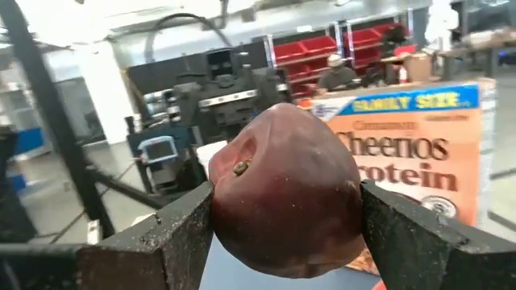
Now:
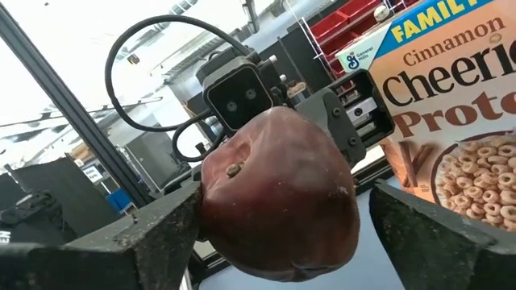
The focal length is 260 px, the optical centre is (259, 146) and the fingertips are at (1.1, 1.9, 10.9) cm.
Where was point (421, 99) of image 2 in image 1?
[356, 154]
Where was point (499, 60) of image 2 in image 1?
[406, 147]
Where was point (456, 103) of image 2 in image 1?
[375, 165]
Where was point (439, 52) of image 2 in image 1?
[375, 128]
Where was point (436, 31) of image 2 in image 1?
[378, 115]
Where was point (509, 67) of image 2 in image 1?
[410, 154]
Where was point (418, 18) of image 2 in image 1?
[371, 101]
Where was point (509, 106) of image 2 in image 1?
[403, 178]
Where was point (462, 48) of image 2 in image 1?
[389, 132]
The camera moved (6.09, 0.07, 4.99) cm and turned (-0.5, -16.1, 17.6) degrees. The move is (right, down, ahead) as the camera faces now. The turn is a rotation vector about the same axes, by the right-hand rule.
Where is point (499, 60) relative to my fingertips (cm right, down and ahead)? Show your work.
Same point in image 1: (406, 147)
Lens distortion: small
Without the rotation = (406, 147) rotated by (0.5, 16.1, -17.6) degrees = (514, 77)
Parallax in y = 77 - 60 = 17 px
Pixels from centre = 77 - 146 = -69 px
Depth = (focal length * move down - pixels from centre * move ahead) / parallax = (260 * 0.07 - (-69) * 4.99) / 17 = (18.2 - (-344.31)) / 17 = 362.51 / 17 = 21.3 cm
Right of the camera: about 19.9 cm
Down from the camera: about -7.1 cm
Offset = (right, down, depth) - fingertips = (19.9, -7.1, 21.3) - (1.1, 1.9, 10.9) = (18.8, -9.0, 10.4) cm
If I closed now, would that point be between the fingertips? no
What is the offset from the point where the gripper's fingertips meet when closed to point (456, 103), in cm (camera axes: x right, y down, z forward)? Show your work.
Same point in image 1: (375, 165)
Lens distortion: small, but the point shifts too little to triangulate reliably
Estimated depth: about 25.9 cm
Right of the camera: about 19.9 cm
Down from the camera: about -4.3 cm
Offset = (right, down, depth) - fingertips = (19.9, -4.3, 25.9) - (1.1, 1.9, 10.9) = (18.8, -6.2, 15.0) cm
If I closed now, would that point be between the fingertips? no
